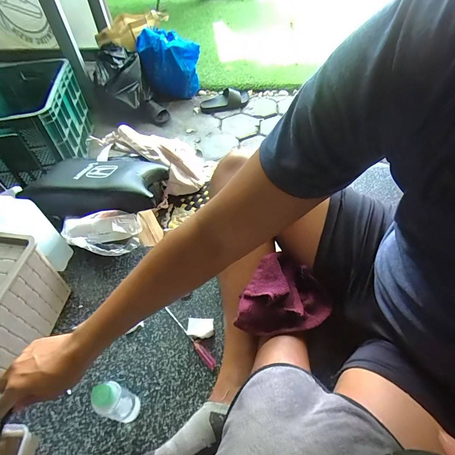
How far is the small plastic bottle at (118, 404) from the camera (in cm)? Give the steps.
Edges: (90, 402), (140, 402)
True size ≈ 7.9 cm
Size in pixels = 140 − 90 = 50 px
Focal length ≈ 290 px
Distance from the camera = focal length × true size ÷ size in pixels = 290 × 7.9 ÷ 50 = 45.8 cm
